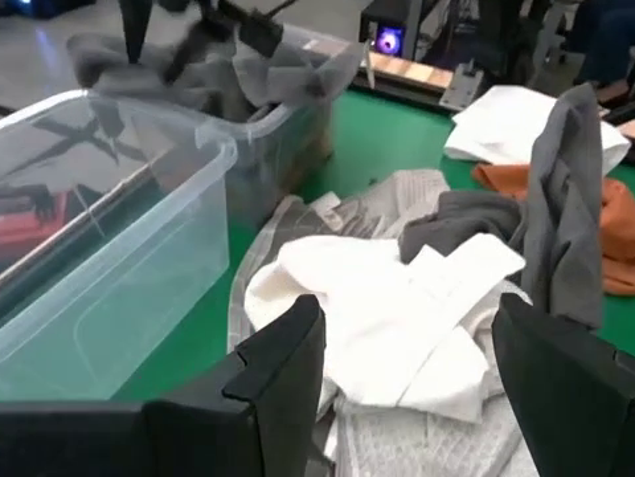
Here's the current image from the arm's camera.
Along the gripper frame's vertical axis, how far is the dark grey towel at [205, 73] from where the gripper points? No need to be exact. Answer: 3 inches up.
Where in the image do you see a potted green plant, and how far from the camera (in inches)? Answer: Potted green plant not found.
